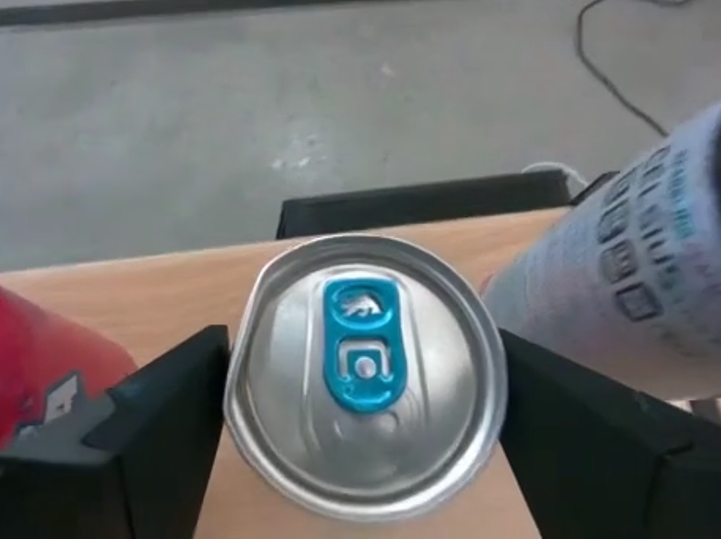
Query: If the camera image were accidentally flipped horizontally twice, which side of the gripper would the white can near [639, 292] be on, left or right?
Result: Right.
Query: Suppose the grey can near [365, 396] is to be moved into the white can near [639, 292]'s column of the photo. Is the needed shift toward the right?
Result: Yes.
